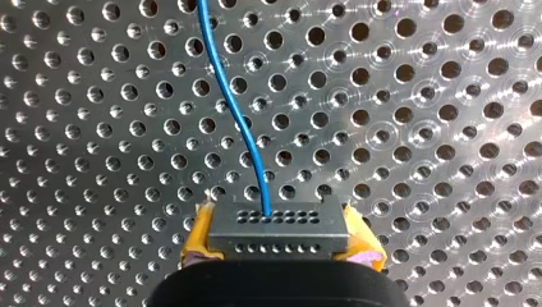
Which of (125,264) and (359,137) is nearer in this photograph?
(359,137)

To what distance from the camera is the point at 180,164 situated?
0.220 metres

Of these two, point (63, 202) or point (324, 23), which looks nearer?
point (324, 23)

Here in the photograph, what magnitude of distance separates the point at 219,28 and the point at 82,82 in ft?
0.271

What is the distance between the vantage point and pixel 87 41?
200 mm

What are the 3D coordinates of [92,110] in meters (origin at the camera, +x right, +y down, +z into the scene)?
(-0.099, -0.030, 0.213)

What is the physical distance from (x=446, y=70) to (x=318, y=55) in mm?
60

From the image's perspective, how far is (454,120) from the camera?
0.186m

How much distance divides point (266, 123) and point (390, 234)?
9.2 cm

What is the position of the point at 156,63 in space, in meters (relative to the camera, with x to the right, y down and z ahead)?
(-0.059, -0.052, 0.198)

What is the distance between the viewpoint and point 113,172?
0.225 meters

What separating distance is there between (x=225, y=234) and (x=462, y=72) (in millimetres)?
133

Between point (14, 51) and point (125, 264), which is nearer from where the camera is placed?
point (14, 51)

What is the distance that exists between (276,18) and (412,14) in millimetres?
61

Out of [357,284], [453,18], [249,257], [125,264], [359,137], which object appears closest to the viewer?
[357,284]

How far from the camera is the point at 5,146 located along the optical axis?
0.231 meters

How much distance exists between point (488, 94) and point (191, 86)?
5.66 inches

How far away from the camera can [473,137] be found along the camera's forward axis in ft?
0.614

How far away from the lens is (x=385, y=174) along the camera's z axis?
202 mm

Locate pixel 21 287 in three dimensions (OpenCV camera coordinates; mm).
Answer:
(-178, 87, 272)

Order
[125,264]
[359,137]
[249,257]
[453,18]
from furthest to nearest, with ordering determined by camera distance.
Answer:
[125,264]
[359,137]
[453,18]
[249,257]

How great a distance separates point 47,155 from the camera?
22.8 centimetres

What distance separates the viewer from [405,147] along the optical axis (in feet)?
0.643
